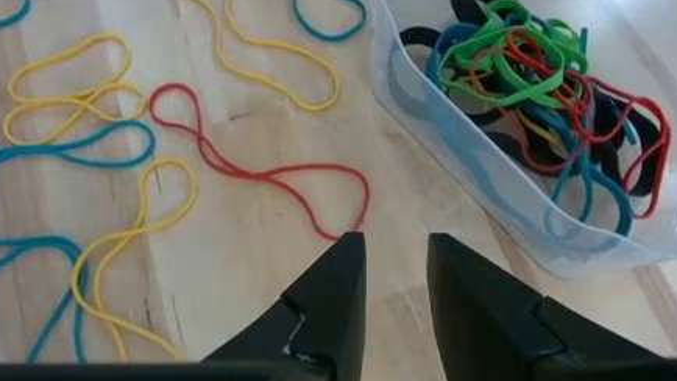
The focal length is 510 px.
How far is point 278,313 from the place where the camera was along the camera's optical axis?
2.80 inches

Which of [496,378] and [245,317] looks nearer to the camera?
[496,378]

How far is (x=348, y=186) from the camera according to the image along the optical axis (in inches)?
11.23

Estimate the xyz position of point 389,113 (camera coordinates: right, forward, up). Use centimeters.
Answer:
(3.1, 30.7, 4.7)

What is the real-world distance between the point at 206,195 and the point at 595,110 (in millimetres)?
222

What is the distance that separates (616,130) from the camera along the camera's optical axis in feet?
0.90

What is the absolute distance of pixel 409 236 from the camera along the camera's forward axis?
0.28m

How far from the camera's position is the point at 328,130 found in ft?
0.98

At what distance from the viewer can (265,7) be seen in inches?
12.88

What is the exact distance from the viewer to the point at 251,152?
287 millimetres

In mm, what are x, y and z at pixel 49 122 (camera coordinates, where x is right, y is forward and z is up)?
(-157, 281, 37)

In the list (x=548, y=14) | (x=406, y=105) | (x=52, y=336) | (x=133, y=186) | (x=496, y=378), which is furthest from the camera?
(x=548, y=14)

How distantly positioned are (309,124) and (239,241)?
80mm

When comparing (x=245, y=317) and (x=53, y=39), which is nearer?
(x=245, y=317)

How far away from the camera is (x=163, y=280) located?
255mm

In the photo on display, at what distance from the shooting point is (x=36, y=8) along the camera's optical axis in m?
0.31

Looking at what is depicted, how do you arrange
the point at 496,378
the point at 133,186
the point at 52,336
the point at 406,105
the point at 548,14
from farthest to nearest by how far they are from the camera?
the point at 548,14
the point at 406,105
the point at 133,186
the point at 52,336
the point at 496,378

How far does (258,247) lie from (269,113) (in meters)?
0.08

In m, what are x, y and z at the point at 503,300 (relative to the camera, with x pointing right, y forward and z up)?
(0.024, 0.075, -0.016)

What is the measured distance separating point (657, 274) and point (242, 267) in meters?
0.23

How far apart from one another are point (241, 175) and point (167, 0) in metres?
0.13

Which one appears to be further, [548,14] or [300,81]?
[548,14]

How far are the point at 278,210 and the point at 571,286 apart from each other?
166 millimetres
